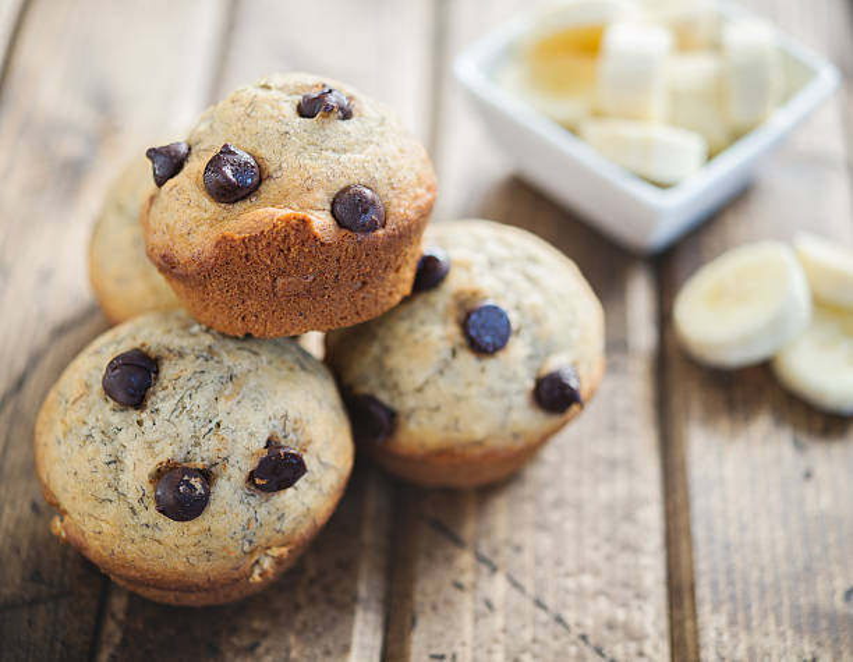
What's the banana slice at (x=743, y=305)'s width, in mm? That'd be about 30 mm.
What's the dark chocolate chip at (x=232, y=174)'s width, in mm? That'd be about 11 mm.
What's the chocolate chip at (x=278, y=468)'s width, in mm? That'd be about 12 mm.
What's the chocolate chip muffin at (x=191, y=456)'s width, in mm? That'd be about 65 mm.
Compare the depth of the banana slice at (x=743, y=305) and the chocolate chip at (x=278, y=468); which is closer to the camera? Going with the chocolate chip.
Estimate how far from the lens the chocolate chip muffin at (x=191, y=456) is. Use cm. Looks like 25.3 cm.
